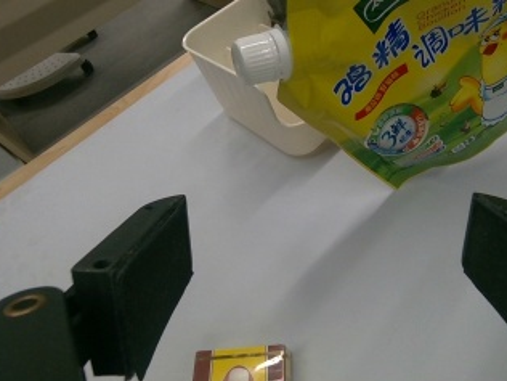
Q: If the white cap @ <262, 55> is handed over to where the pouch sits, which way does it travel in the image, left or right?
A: right
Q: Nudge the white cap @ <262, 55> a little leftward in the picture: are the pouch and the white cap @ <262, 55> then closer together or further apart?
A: further apart
